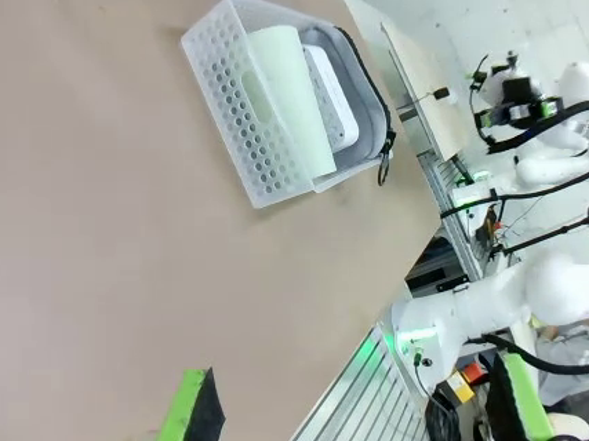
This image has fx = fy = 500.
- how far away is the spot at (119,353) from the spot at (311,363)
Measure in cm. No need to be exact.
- 23 centimetres
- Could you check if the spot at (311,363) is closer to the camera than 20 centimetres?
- no
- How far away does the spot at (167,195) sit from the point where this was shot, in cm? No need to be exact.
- 40 centimetres
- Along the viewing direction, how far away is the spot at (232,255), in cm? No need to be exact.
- 44 centimetres
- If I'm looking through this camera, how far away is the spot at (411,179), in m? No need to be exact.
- 1.01 metres
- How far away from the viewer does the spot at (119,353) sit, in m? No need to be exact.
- 0.30 metres
